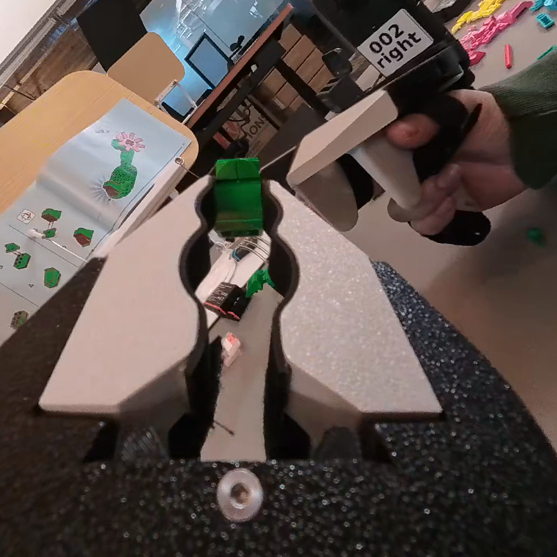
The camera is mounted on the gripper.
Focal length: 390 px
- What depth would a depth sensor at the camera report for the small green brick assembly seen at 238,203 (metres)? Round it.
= 0.13
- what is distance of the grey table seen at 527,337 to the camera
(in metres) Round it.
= 0.22
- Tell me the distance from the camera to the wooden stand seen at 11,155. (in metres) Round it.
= 0.47
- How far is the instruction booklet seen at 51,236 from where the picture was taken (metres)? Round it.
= 0.46
